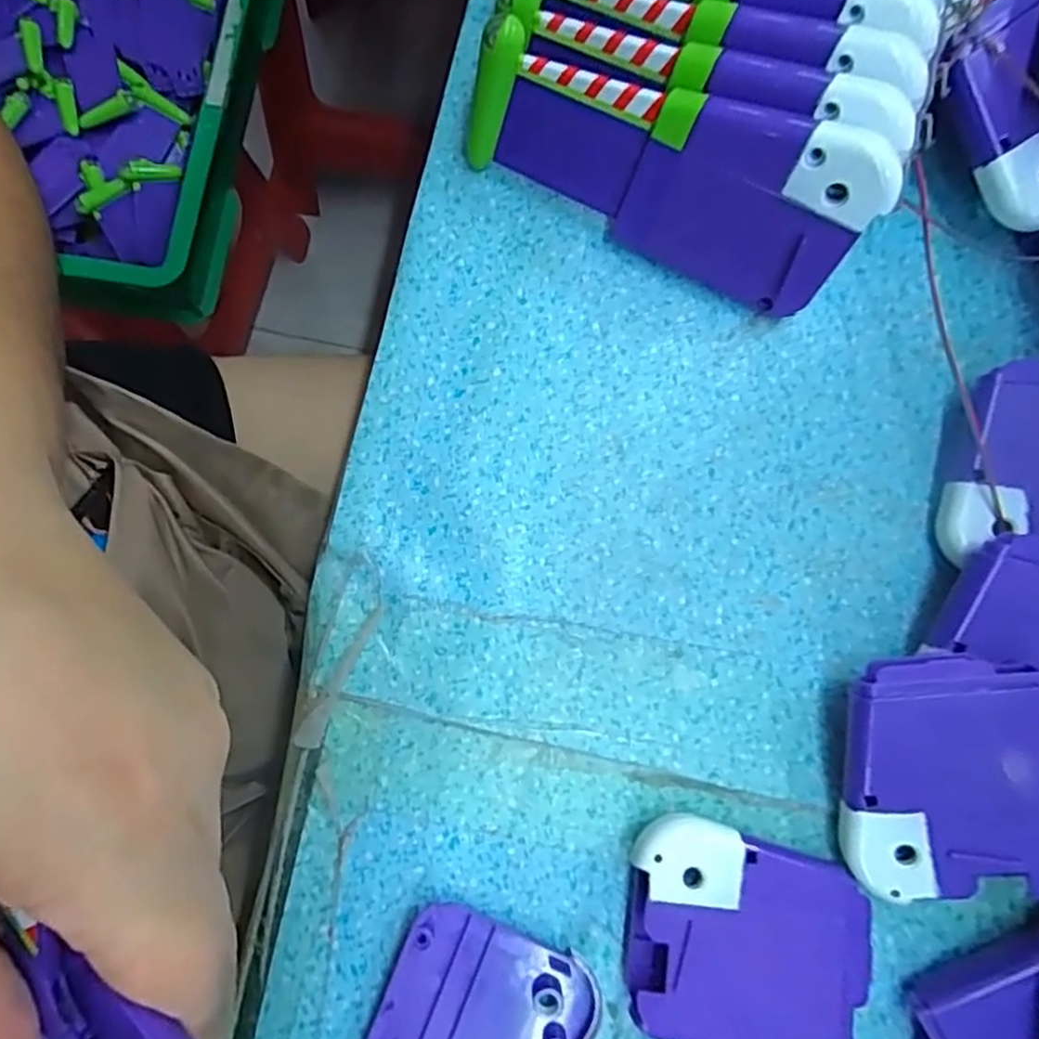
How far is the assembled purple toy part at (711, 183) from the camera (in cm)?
20.5
